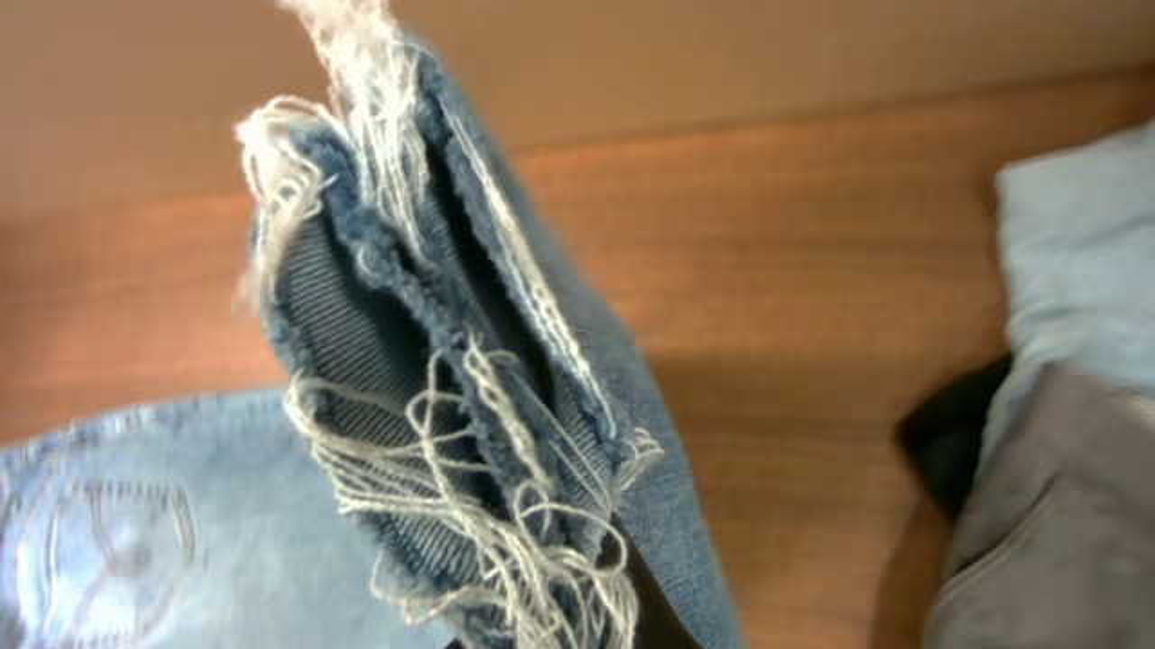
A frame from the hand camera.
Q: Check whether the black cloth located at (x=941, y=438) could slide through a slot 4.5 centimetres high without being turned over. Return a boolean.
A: True
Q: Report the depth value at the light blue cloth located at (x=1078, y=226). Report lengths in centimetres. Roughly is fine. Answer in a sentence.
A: The camera is 33 centimetres from the light blue cloth located at (x=1078, y=226).
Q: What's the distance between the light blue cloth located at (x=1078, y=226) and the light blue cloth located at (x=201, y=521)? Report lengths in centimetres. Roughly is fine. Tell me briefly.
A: About 64 centimetres, straight-line.
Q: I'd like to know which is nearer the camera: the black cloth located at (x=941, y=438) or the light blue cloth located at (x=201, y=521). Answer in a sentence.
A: The black cloth is closer.
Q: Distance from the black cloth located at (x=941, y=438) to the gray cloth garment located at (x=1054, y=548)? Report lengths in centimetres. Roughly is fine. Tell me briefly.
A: Straight line: 7 centimetres.
